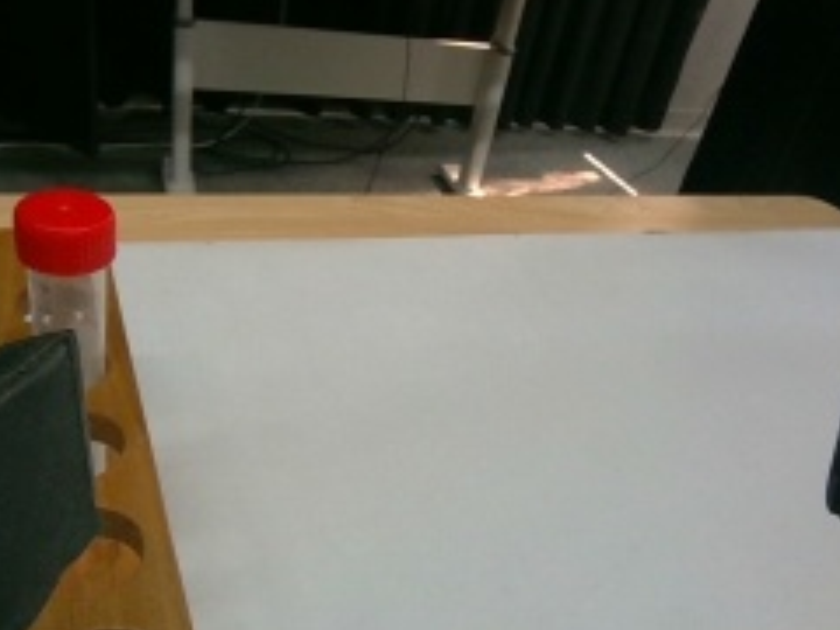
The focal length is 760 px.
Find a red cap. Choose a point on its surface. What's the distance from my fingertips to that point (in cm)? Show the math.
Where the fingertips would meet: at (453, 384), depth ≈ 11.4 cm
Red cap: at (61, 218), depth ≈ 16.1 cm
Ahead = object depth - fingertip depth = 16.1 - 11.4 = 4.7 cm
Right of the fingertips ≈ -7.9 cm
Down from the fingertips ≈ -3.2 cm
Distance = sqrt(ahead^2 + right^2 + down^2) = sqrt(4.7^2 + (-7.9)^2 + (-3.2)^2) = 9.7 cm
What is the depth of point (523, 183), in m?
2.161
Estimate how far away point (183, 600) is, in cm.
14.5
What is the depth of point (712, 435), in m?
0.359
